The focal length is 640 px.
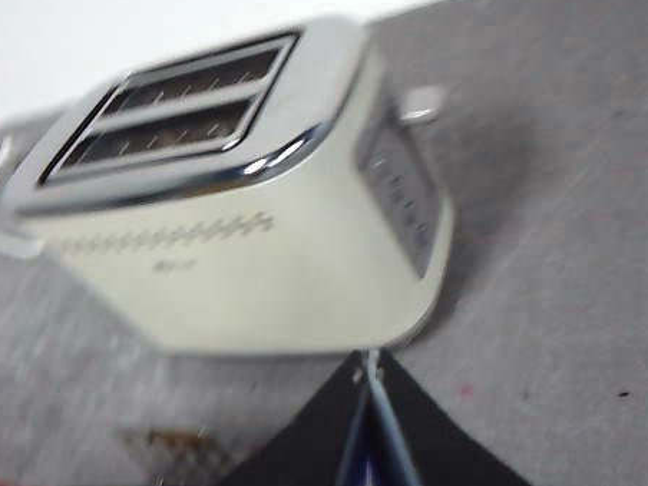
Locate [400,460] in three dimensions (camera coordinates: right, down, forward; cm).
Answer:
(1.1, 3.0, 8.9)

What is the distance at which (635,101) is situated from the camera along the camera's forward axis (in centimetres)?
48.9

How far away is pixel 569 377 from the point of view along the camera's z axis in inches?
14.25

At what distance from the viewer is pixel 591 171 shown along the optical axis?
0.460m

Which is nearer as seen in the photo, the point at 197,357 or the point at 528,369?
the point at 528,369

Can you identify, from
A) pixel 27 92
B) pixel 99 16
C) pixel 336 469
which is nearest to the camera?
pixel 336 469

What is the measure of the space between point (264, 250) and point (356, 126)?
84 millimetres

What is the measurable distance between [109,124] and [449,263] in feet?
0.816

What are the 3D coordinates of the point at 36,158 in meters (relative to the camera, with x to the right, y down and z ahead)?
(-0.189, -0.056, 0.444)

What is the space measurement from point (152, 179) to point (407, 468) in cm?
28.9

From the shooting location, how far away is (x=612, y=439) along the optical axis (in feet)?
1.080

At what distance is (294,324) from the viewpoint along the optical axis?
0.412 m

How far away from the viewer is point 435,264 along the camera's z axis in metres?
0.417

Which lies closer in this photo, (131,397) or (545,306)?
(545,306)

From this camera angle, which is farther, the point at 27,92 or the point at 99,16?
the point at 27,92

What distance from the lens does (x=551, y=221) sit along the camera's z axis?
44.6 centimetres

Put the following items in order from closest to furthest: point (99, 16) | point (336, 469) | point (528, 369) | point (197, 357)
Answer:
1. point (336, 469)
2. point (528, 369)
3. point (197, 357)
4. point (99, 16)

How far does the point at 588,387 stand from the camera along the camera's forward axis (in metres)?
0.353

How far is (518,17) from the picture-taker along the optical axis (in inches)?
25.42

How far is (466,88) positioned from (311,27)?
251mm

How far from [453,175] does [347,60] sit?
20.1 cm

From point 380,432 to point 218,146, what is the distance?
0.840ft

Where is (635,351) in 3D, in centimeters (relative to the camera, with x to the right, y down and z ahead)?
(17.6, 6.2, 35.4)
